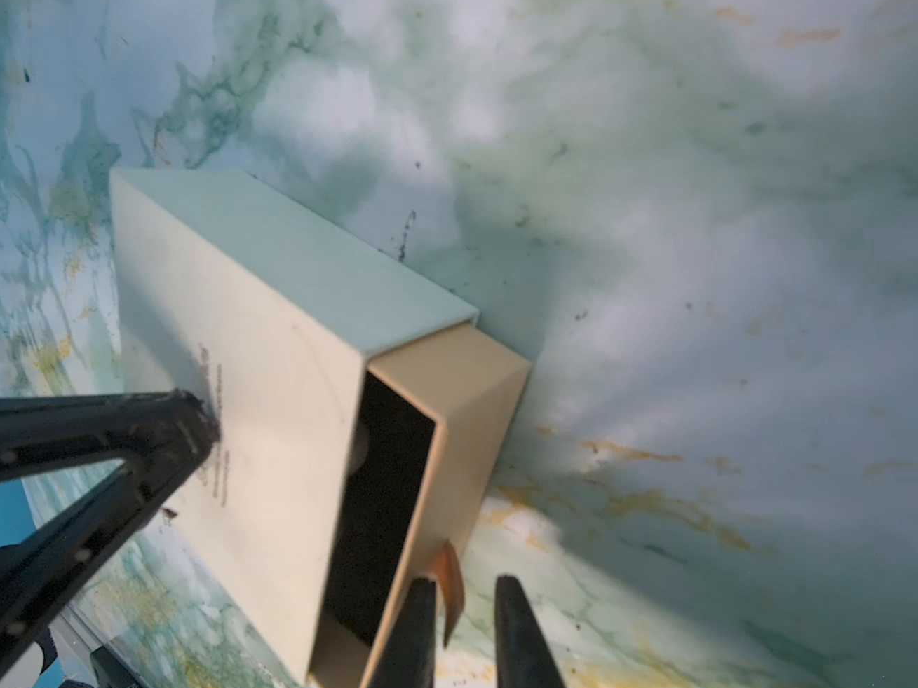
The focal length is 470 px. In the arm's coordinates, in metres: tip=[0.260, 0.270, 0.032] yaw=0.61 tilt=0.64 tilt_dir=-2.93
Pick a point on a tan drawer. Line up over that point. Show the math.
Tan drawer: pixel (475, 406)
Going straight down, the gripper lands at: (466, 590)
Offset right in the picture ≈ 0.004 m
Offset up in the picture ≈ 0.040 m
Picture right, in the arm's axes = (cos(yaw), sin(yaw)) = (cos(0.61), sin(0.61)) = (0.820, 0.573)
Picture up, in the arm's axes = (-sin(yaw), cos(yaw)) = (-0.573, 0.820)
Move = offset right × picture right + offset up × picture up = 0.004 × (0.820, 0.573) + 0.040 × (-0.573, 0.820) = (-0.020, 0.035) m
Target = tip + move = (0.260, 0.270) + (-0.020, 0.035) = (0.240, 0.305) m
Distance to move = √((-0.020)² + 0.035²) = 0.040 m
Lined up before the move (within 0.02 m)? 0.040 ≥ 0.02, so no
